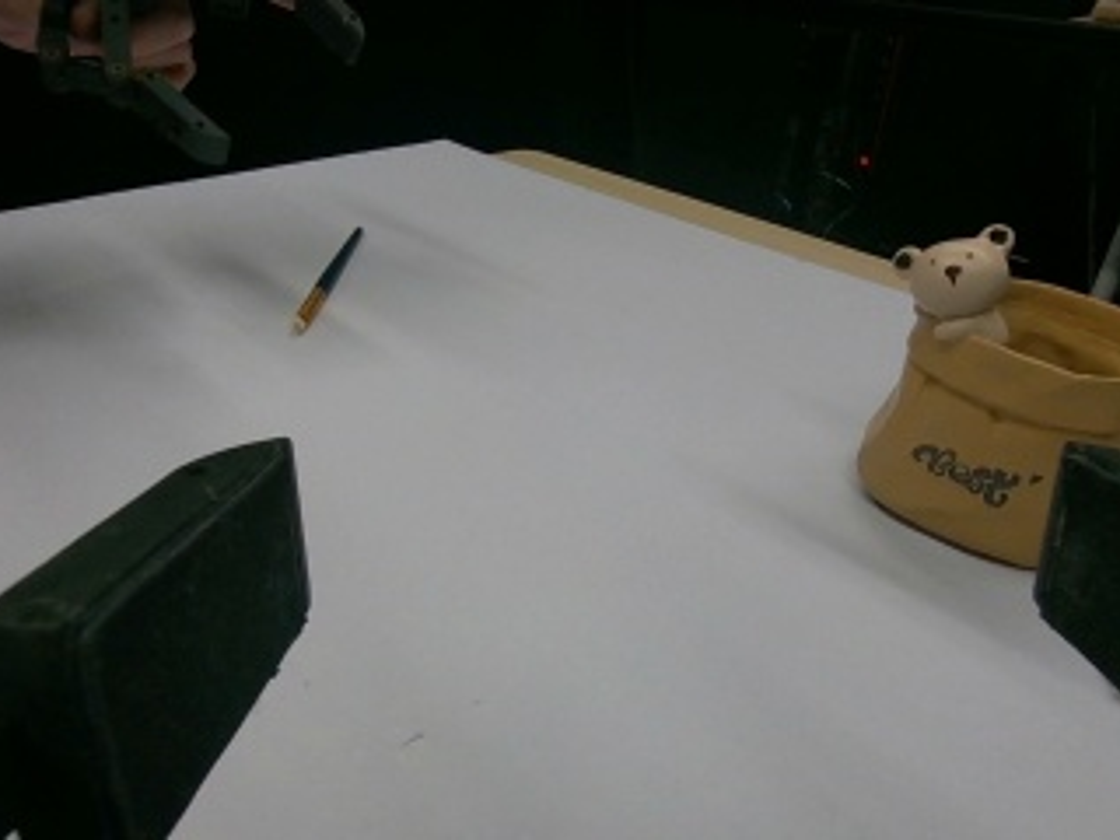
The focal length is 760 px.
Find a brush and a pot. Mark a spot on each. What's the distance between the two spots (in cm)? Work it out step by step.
Brush: at (330, 285), depth ≈ 42.9 cm
Pot: at (1006, 421), depth ≈ 23.4 cm
Difference across the image ≈ 28.9 cm
Depth difference = 42.9 - 23.4 = 19.5 cm
Straight-line distance = sqrt(difference across the image^2 + depth difference^2) = sqrt(28.9^2 + 19.5^2) = 34.9 cm
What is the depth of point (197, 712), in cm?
6.7
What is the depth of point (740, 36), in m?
1.654
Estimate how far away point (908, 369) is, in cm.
25.7
